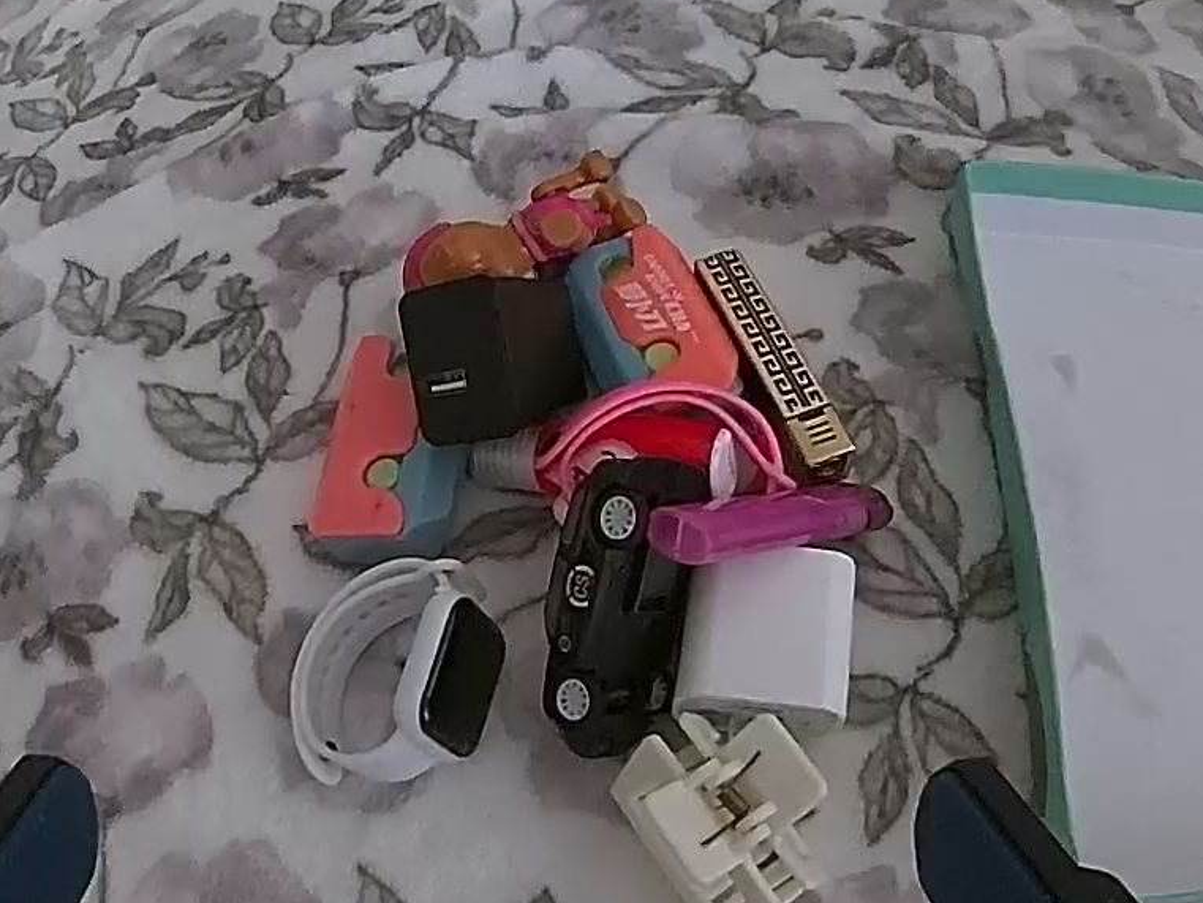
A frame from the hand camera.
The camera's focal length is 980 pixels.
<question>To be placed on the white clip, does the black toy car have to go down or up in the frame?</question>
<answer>Down.</answer>
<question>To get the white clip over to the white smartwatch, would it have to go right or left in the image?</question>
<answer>Left.</answer>
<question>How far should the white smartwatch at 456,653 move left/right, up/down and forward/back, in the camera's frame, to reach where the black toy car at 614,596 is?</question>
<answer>Right: 0.038 m, then up: 0.016 m, then back: 0.013 m.</answer>
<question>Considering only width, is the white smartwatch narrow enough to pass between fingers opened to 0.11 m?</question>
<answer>Yes.</answer>
